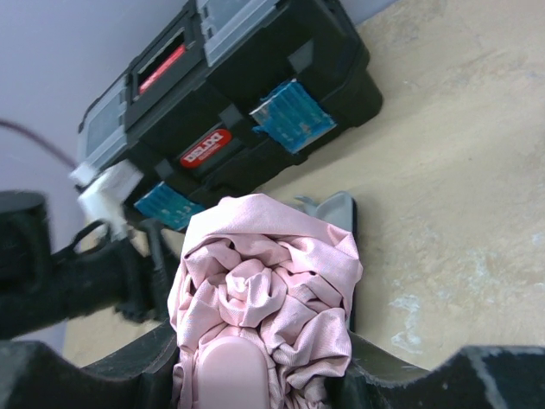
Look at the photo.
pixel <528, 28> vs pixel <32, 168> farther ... Pixel <32, 168>.
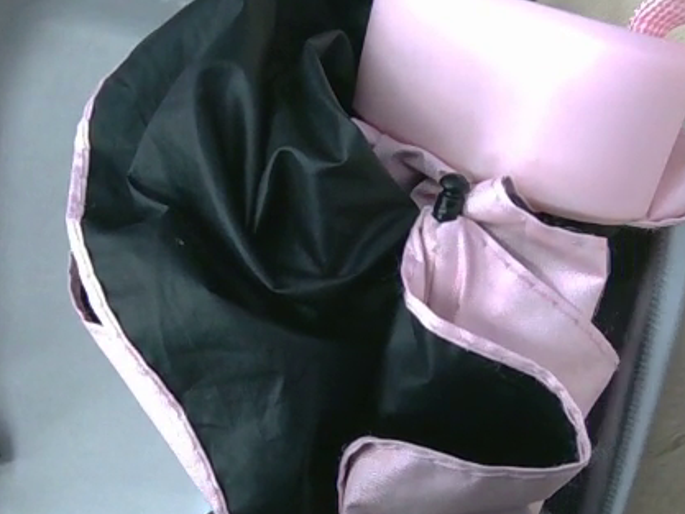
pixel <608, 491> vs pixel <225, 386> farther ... Pixel <608, 491>.
